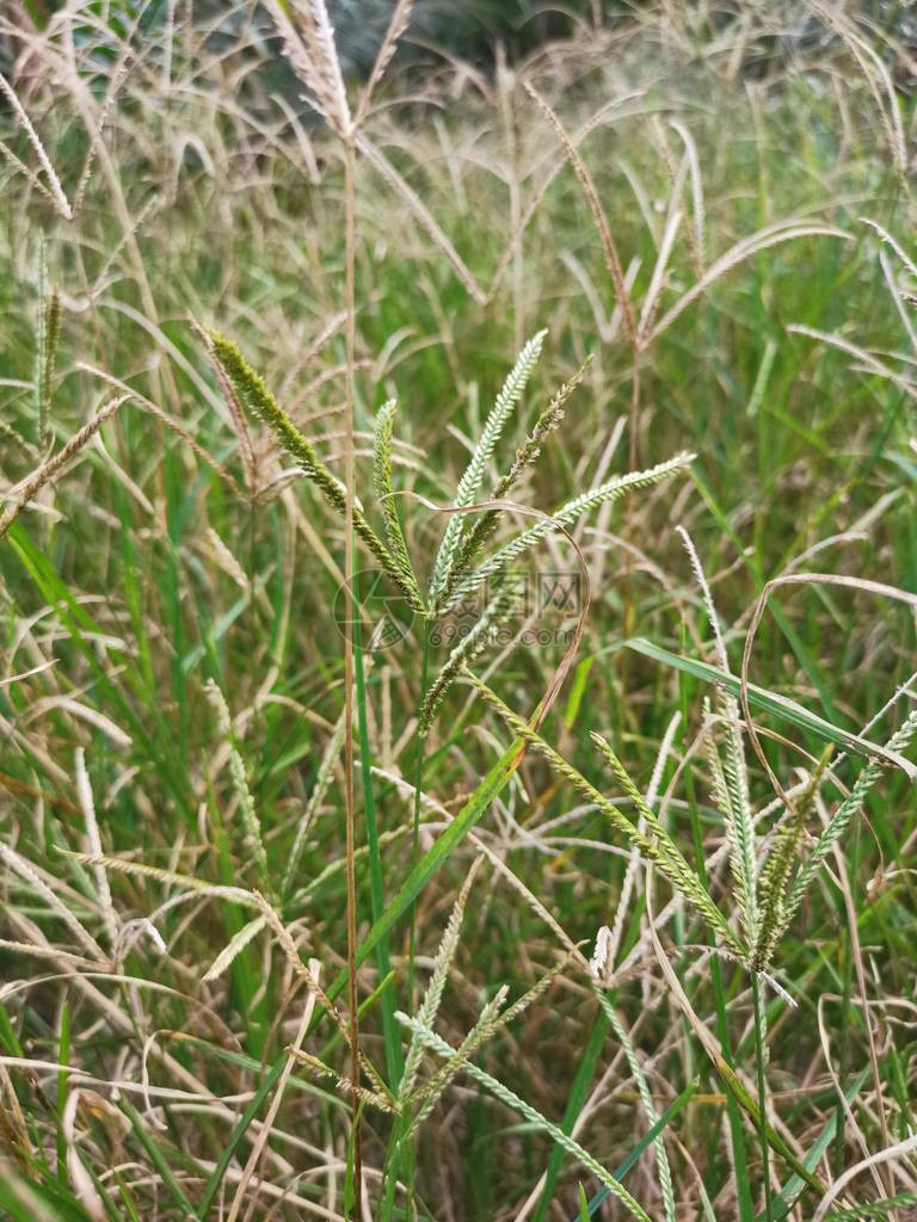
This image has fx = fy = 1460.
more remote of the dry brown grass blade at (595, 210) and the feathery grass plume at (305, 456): the dry brown grass blade
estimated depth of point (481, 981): 54.7 centimeters
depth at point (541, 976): 55.0 centimeters
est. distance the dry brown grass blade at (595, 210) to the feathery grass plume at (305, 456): 21.6 centimeters
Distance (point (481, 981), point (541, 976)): 2.3 centimeters
